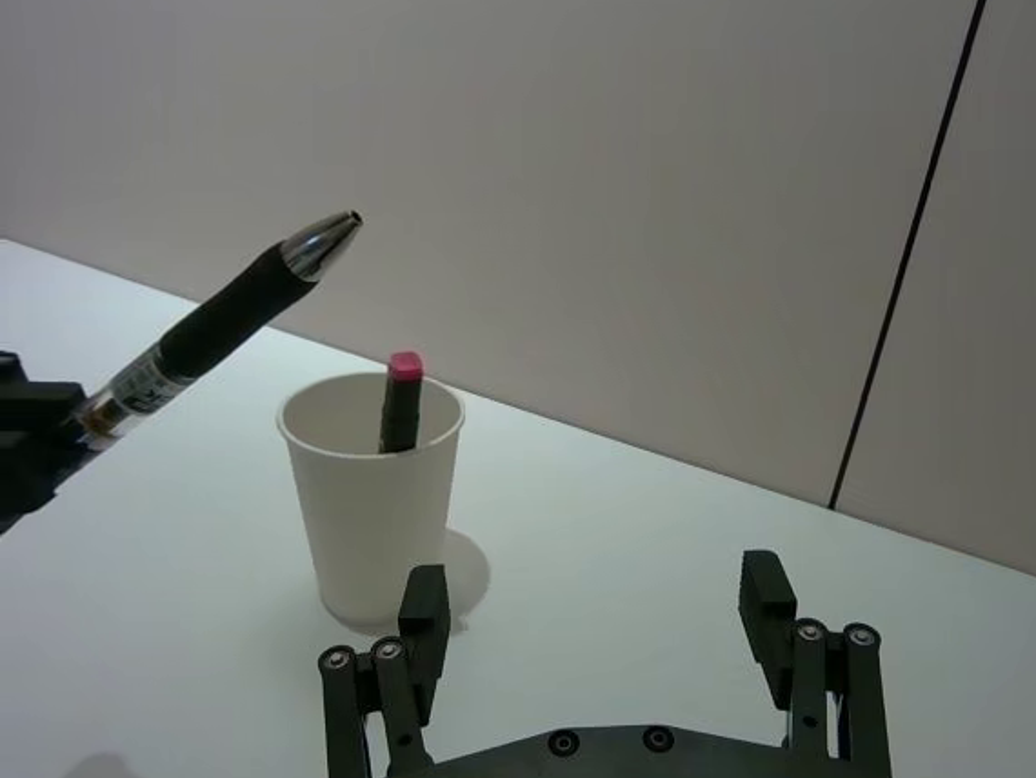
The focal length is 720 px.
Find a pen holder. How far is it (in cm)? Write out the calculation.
Position in the image: (373, 506)
Endpoints: (302, 515), (452, 477)
Size in the image = √((452 - 302)² + (515 - 477)²) = 155 px
Physical size ≈ 7.4 cm
Depth = focal length × physical size / size in the image = 720 × 7.4 / 155 = 34.4 cm
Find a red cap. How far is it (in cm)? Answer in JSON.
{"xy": [406, 368], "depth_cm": 29.3}
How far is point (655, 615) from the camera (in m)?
0.400
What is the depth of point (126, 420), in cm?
16.3
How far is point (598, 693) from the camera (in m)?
0.350
